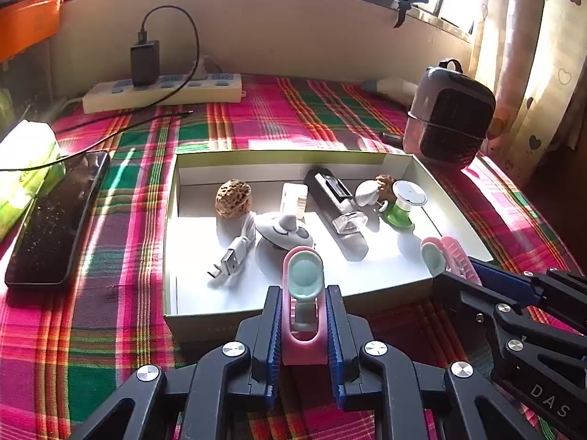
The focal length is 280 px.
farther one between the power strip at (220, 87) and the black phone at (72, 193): the power strip
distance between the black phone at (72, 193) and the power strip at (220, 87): 25.6 cm
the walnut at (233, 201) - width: 2.7 cm
